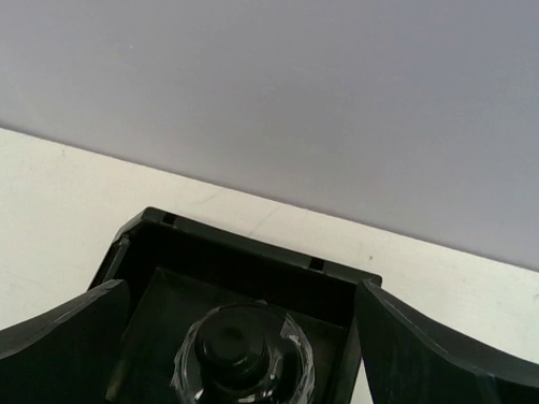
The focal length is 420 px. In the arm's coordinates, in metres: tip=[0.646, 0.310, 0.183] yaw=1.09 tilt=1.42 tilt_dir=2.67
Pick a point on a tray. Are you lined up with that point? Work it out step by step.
Tray: at (228, 263)
Spot straight below the gripper: (248, 321)
Offset right in the image ≈ -0.020 m
Offset up in the image ≈ 0.060 m
Image right, in the arm's axes = (cos(yaw), sin(yaw)) = (cos(1.09), sin(1.09)) = (0.462, 0.887)
Image up, in the arm's axes = (-sin(yaw), cos(yaw)) = (-0.887, 0.462)
Move = offset right × image right + offset up × image up = -0.020 × (0.462, 0.887) + 0.060 × (-0.887, 0.462) = (-0.062, 0.010) m
Target = tip + move = (0.646, 0.310) + (-0.062, 0.010) = (0.584, 0.320) m
Distance to move = √((-0.062)² + 0.010²) = 0.063 m
Lined up (within 0.02 m)? 0.063 ≥ 0.02, so no
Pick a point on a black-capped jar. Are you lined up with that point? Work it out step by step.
Black-capped jar: at (242, 374)
Spot straight below the gripper: (248, 321)
Offset right in the image ≈ 0.000 m
Offset up in the image ≈ -0.026 m
Image right, in the arm's axes = (cos(yaw), sin(yaw)) = (cos(1.09), sin(1.09)) = (0.462, 0.887)
Image up, in the arm's axes = (-sin(yaw), cos(yaw)) = (-0.887, 0.462)
Move = offset right × image right + offset up × image up = 0.000 × (0.462, 0.887) + (-0.026) × (-0.887, 0.462) = (0.023, -0.012) m
Target = tip + move = (0.646, 0.310) + (0.023, -0.012) = (0.669, 0.298) m
Distance to move = √(0.023² + (-0.012)²) = 0.026 m
Lined up (within 0.02 m)? 0.026 ≥ 0.02, so no
